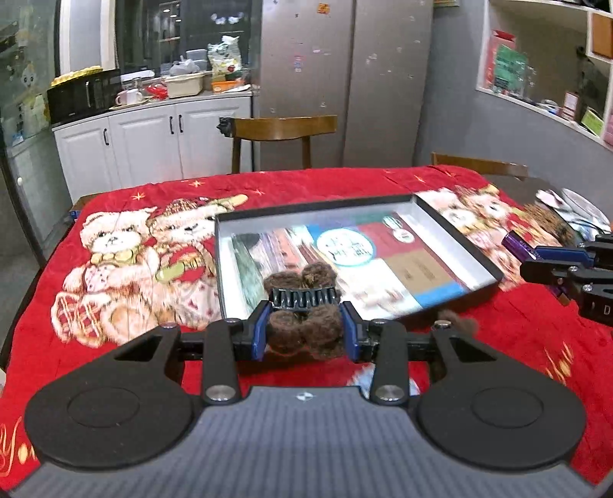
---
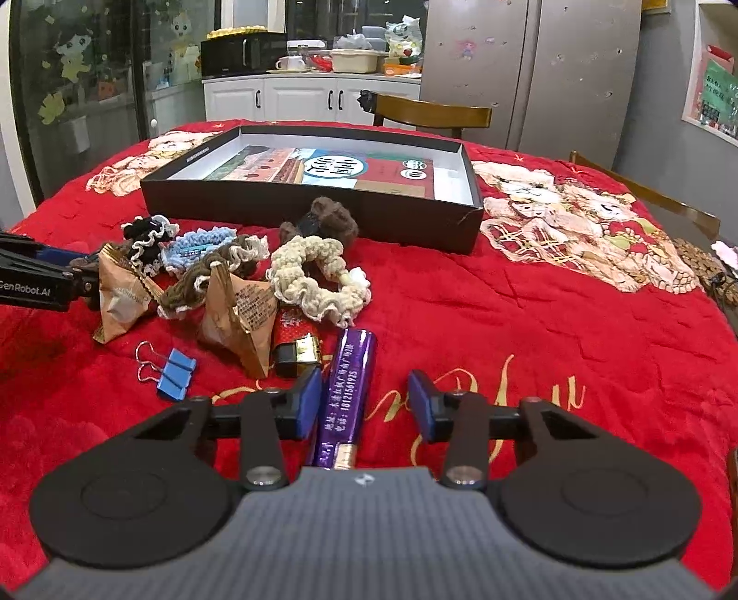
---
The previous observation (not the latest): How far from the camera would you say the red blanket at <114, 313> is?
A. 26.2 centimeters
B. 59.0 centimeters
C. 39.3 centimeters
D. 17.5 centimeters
A. 26.2 centimeters
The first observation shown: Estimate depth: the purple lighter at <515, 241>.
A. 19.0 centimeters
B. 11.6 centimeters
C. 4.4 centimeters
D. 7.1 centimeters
A. 19.0 centimeters
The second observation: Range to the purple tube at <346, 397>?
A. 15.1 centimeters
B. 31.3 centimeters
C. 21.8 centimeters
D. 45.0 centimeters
A. 15.1 centimeters
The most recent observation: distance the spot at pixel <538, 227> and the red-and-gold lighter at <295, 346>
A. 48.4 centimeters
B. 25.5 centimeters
B. 25.5 centimeters
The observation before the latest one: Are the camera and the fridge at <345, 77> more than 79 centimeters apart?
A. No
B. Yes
B. Yes
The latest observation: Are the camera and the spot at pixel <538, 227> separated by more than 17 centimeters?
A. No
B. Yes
B. Yes
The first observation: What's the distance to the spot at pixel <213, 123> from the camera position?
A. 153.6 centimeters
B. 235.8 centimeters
A. 153.6 centimeters
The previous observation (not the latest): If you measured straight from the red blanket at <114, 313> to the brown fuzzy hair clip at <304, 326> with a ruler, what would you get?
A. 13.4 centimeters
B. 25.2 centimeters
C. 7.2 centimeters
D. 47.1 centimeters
B. 25.2 centimeters
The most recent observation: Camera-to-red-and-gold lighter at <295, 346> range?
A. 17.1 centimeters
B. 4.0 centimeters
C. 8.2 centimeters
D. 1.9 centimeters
A. 17.1 centimeters
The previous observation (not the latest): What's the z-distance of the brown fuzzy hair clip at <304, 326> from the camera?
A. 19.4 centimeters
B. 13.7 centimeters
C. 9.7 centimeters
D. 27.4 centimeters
B. 13.7 centimeters
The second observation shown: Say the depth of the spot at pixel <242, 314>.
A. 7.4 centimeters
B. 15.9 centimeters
B. 15.9 centimeters
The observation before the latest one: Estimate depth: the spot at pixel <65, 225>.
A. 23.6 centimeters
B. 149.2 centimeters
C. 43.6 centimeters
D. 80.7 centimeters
B. 149.2 centimeters
